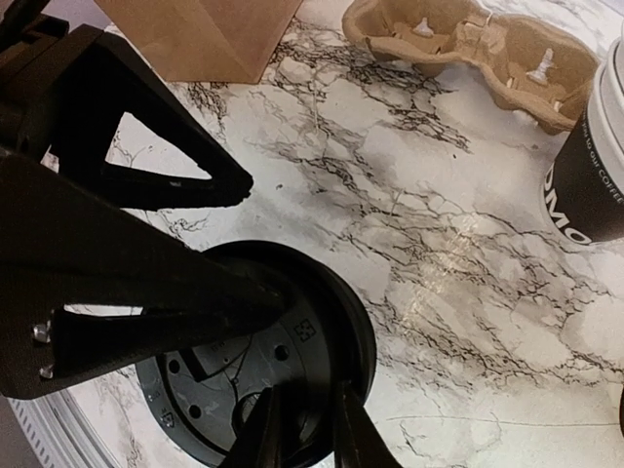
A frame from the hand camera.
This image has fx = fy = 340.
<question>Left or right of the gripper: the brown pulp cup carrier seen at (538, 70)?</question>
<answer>Looks like right.</answer>
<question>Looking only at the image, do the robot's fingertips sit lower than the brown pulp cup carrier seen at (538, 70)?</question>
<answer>Yes.</answer>
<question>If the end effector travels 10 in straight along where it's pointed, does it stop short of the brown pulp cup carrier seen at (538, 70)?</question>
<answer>No</answer>
